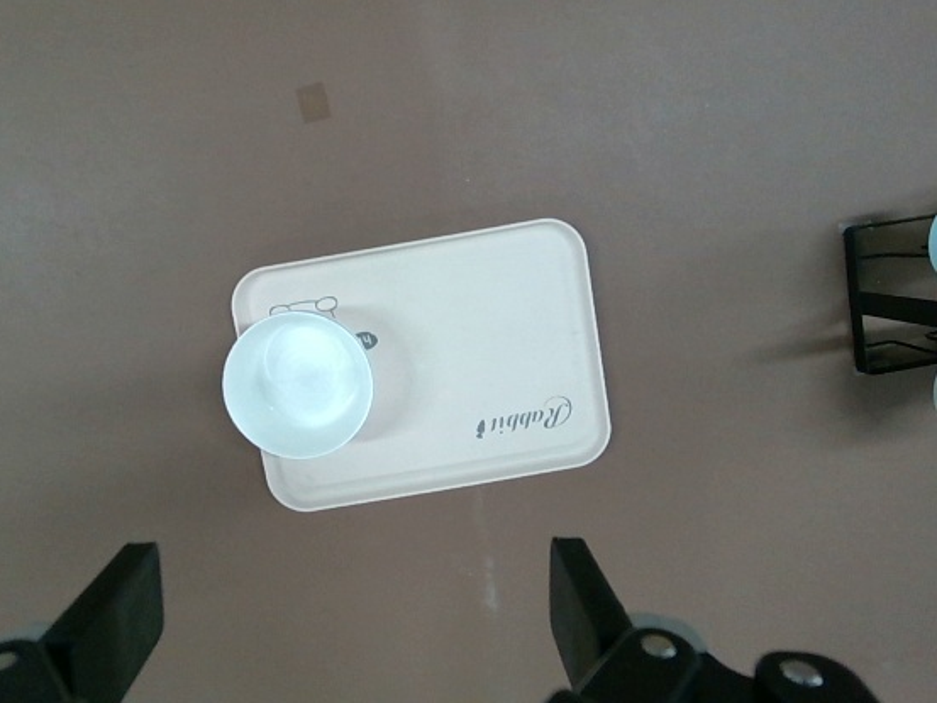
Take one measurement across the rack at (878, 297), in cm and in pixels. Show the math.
Actual size ≈ 13.1 cm
Edge pixels: (888, 220), (900, 372)
Size in pixels = √((900 - 888)² + (372 - 220)²) = 152 px
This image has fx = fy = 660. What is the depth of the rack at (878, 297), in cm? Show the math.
Depth = focal length × actual size / size in pixels = 660 × 13.1 / 152 = 56.9 cm
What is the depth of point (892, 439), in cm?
58.2
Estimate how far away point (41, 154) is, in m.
0.557
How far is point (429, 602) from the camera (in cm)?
60.1
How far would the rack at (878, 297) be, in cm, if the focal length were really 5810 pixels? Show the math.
Depth = focal length × actual size / size in pixels = 5810 × 13.1 / 152 = 500.7 cm
